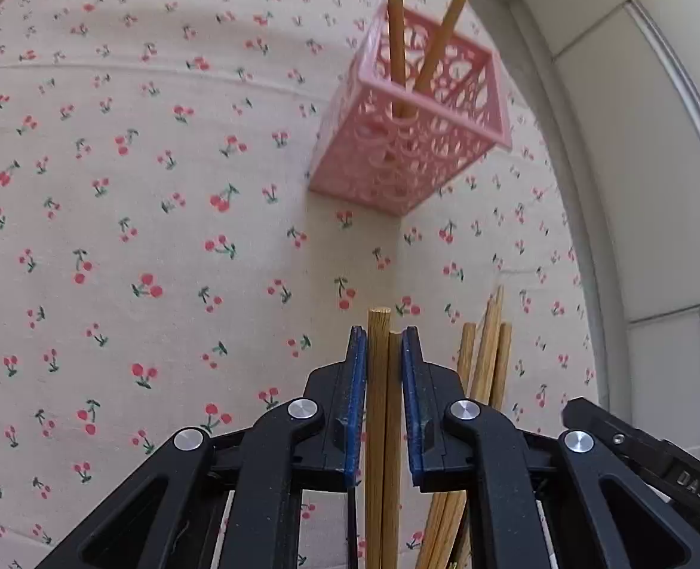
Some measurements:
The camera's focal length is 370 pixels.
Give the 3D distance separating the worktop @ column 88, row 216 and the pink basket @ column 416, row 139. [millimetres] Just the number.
180
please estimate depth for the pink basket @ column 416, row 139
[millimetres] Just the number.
159
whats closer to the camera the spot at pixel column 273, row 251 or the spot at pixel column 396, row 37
spot at pixel column 396, row 37
